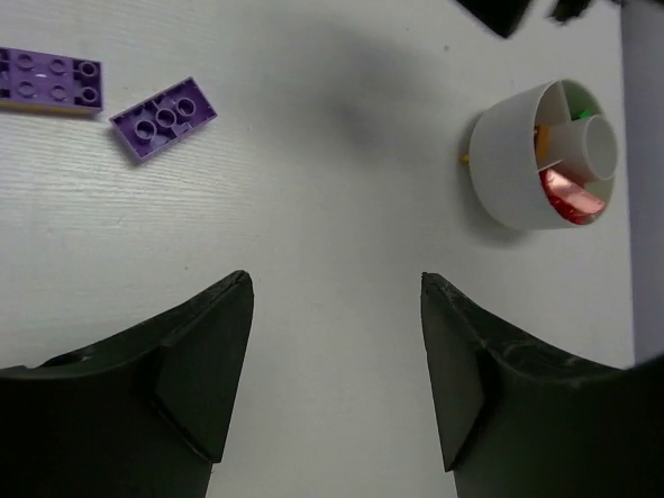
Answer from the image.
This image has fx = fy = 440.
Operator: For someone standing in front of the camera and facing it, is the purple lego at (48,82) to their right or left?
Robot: right
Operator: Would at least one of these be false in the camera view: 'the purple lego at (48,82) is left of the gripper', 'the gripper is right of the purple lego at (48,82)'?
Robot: no
